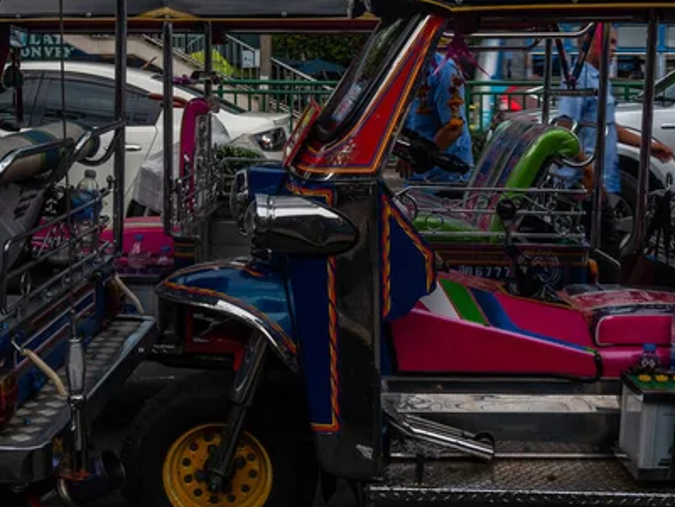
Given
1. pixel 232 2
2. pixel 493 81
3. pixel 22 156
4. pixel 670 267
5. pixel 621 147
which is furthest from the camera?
pixel 493 81

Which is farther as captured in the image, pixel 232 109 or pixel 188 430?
pixel 232 109

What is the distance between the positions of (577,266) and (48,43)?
21.2 feet

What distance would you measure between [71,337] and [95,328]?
41.8 inches

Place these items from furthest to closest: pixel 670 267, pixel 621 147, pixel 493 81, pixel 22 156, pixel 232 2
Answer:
pixel 493 81 → pixel 621 147 → pixel 232 2 → pixel 670 267 → pixel 22 156

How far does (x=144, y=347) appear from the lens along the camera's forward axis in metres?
5.25

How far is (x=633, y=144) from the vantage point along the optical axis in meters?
8.77

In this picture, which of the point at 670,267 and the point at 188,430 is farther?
the point at 670,267

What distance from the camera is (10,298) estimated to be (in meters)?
4.82

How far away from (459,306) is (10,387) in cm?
177

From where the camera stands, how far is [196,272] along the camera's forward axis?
182 inches

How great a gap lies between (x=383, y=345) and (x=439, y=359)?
0.22m

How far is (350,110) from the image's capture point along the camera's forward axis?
4.47m

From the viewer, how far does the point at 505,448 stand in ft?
15.2

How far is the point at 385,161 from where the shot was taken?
434 cm

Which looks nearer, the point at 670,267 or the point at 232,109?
the point at 670,267

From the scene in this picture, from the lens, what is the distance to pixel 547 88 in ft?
24.9

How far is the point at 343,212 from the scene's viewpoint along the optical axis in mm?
4275

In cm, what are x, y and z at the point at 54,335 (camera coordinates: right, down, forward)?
(-106, 31, 462)

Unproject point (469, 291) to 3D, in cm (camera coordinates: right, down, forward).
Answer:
(55, 16, 500)

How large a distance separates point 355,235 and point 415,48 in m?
0.71

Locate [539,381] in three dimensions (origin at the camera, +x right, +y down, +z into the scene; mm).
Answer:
(779, 492, 4660)

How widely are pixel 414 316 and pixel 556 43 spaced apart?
3.51 meters
